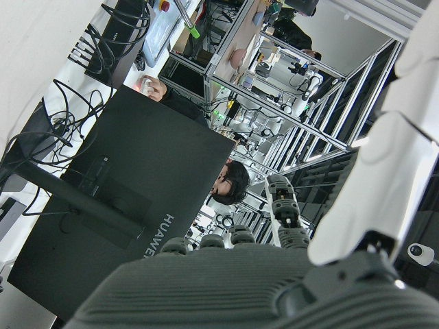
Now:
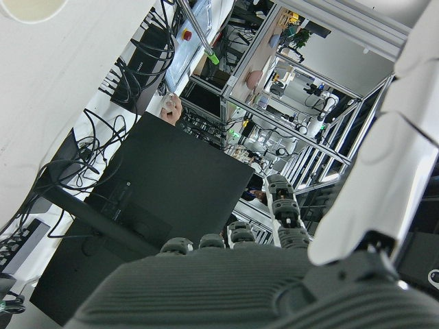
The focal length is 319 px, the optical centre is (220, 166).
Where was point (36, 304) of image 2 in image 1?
[13, 283]
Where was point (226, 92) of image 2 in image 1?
[209, 71]
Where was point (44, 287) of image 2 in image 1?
[22, 266]
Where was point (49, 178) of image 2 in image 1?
[20, 153]
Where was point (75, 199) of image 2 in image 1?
[51, 175]
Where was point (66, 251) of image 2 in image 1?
[43, 229]
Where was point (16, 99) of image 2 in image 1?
out of view
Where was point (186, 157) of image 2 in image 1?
[165, 131]
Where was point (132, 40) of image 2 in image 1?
[103, 5]
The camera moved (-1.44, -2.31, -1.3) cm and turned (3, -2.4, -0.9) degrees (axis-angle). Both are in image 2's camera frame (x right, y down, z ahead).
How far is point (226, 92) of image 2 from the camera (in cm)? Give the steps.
Same point in image 1: (209, 71)
Lens distortion: small
With the camera's turn undone = (209, 71) rotated by (-3, 2.4, 0.9) degrees = (224, 89)
Shift in y = 89 − 92 = -3 px, too small to triangulate
Estimated depth ≈ 236.6 cm
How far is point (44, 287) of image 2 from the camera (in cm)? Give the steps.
Same point in image 1: (22, 266)
Lens distortion: small
With the camera's turn undone = (22, 266) rotated by (-3, 2.4, 0.9) degrees = (35, 279)
Shift in x = 35 − 44 = -9 px, too small to triangulate
Estimated depth ≈ 74.6 cm
